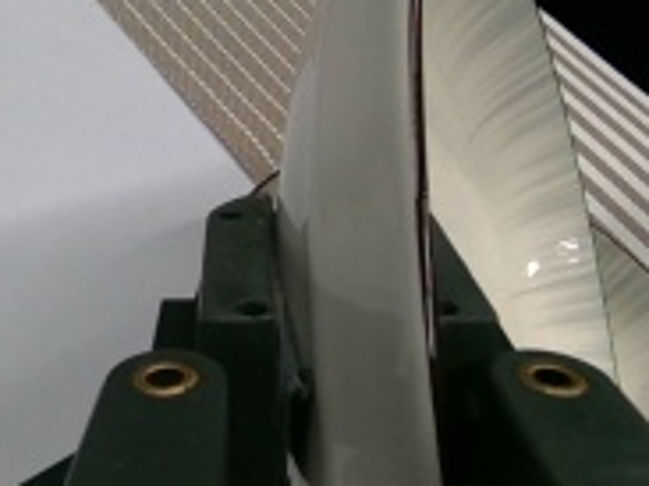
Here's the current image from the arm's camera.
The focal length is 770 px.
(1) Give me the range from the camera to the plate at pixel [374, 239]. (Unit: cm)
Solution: 8.0 centimetres.
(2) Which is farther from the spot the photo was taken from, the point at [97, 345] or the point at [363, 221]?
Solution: The point at [97, 345].
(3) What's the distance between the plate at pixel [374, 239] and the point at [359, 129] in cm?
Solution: 1.2 centimetres.
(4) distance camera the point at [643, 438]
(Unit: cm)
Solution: 6.9 centimetres.
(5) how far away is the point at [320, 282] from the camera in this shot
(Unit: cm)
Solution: 8.3 centimetres.
